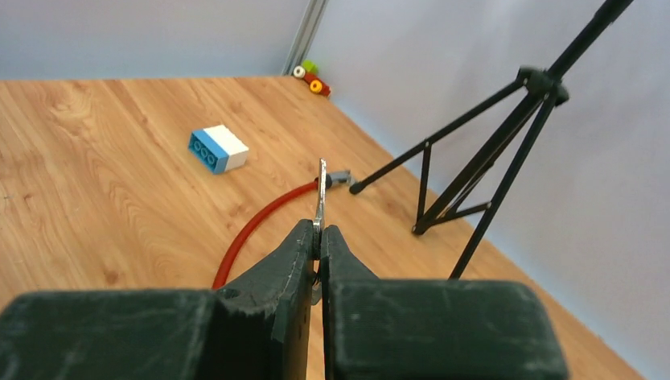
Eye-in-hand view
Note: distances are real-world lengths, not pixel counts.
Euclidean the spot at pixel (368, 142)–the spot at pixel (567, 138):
37.4 centimeters.
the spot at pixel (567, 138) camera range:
59.1 centimeters.
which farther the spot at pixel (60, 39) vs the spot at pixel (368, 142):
The spot at pixel (368, 142).
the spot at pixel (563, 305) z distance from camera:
64.6 centimeters.
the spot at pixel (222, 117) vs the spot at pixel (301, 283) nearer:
The spot at pixel (301, 283).
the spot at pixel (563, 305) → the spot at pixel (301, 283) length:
73.4 centimeters.
